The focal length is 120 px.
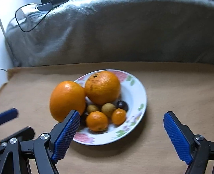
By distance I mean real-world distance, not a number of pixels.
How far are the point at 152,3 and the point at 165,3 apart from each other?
0.03 m

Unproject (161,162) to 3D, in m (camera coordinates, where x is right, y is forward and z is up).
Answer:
(0.081, 0.149, -0.119)

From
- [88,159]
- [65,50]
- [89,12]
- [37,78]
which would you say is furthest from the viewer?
[37,78]

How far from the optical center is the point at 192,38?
22.1 centimetres

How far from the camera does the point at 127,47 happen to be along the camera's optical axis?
0.29 meters

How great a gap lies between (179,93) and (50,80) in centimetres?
36.5

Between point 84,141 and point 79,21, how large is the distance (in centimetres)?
25.7

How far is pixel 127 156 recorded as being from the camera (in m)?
0.17

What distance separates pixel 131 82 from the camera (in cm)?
25.4

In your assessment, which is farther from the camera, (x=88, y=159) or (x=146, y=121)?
(x=146, y=121)

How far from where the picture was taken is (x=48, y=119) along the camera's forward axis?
25.7 centimetres

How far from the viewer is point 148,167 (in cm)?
14.9

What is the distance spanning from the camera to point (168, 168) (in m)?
0.14

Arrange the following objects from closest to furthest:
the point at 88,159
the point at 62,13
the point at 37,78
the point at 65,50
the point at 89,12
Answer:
the point at 88,159 → the point at 89,12 → the point at 62,13 → the point at 65,50 → the point at 37,78

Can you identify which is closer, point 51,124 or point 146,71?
point 51,124

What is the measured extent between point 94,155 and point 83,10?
0.30m

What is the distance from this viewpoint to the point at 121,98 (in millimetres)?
253

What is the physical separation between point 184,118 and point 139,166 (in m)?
0.12

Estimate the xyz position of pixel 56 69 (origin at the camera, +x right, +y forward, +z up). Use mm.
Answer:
(-171, 383, 59)

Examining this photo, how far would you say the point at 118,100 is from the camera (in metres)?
0.25

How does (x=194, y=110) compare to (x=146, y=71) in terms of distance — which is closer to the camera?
(x=194, y=110)

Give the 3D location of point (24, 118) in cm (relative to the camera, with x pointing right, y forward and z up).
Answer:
(-22.8, 27.0, -8.9)

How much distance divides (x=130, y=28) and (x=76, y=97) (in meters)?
0.19
